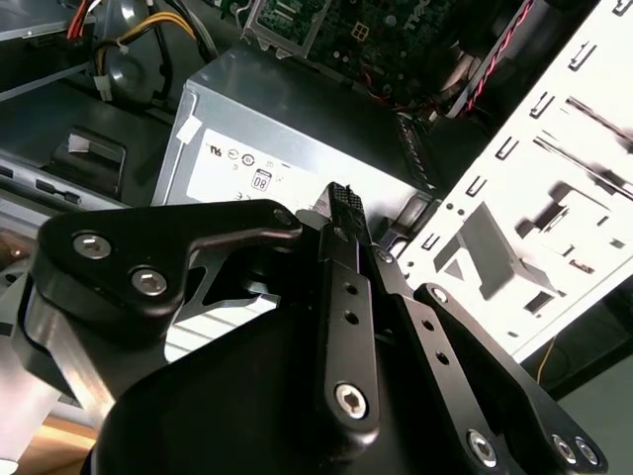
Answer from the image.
Q: Of the spot at (590, 385) and the spot at (559, 77), which is a longer way from the camera?
A: the spot at (590, 385)
Q: Can you tell if the spot at (513, 330) is more than 35 centimeters away from the camera? Write 1 for yes and 0 for no.
A: 1
Q: What's the distance from my viewpoint to the spot at (213, 274)? Answer in cm.
A: 9.9 centimeters
Q: How far does the spot at (270, 47) lie from the point of view of this shot? Answer in cm.
A: 27.6 centimeters
Q: What's the straight distance from the spot at (513, 330) over to the spot at (270, 47)? Answer in cm.
A: 43.6 centimeters
Q: How far is the spot at (554, 120) from me, looking through this camera? Answer in cm.
A: 33.4 centimeters
